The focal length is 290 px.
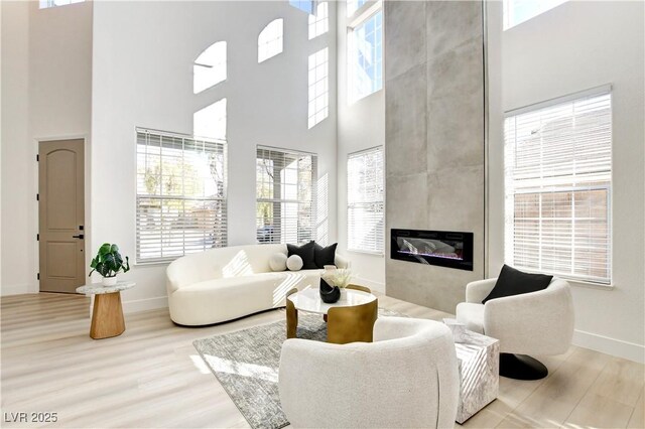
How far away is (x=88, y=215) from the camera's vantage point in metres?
4.79

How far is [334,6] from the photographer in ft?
19.7

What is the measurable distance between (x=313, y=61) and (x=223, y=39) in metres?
1.79

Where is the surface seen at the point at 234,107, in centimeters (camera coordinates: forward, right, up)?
(475, -144, 175)

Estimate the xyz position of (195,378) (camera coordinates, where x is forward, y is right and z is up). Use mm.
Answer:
(2334, -1022, -1312)

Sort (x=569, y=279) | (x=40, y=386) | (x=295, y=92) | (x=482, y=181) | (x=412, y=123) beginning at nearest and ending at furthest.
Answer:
(x=40, y=386)
(x=569, y=279)
(x=482, y=181)
(x=412, y=123)
(x=295, y=92)

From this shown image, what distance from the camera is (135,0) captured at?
3.97 metres

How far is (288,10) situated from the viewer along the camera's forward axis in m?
5.36

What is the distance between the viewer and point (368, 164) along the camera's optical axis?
5.43 meters

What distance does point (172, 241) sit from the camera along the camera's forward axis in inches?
168

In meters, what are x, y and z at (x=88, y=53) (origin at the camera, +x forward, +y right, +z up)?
(4.71, -3.79, 2.60)

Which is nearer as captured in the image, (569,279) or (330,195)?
(569,279)

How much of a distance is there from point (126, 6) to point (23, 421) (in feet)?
15.2

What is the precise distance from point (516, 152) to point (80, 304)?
6243 mm

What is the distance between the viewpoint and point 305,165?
571cm

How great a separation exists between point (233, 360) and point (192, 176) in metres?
2.89

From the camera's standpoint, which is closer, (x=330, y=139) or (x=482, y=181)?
(x=482, y=181)

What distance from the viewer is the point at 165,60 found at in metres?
4.19

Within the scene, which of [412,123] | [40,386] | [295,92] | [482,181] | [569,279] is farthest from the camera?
[295,92]

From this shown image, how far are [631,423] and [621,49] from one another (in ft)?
9.95

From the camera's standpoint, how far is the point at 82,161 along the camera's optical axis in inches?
189

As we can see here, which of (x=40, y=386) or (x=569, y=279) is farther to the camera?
(x=569, y=279)

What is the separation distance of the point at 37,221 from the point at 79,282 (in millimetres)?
1271
